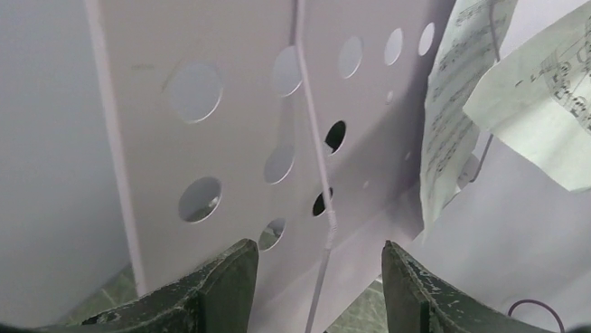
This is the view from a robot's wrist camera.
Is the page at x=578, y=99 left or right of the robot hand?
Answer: I'd say right.
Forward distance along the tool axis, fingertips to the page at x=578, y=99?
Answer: That'd be 4.1 inches.
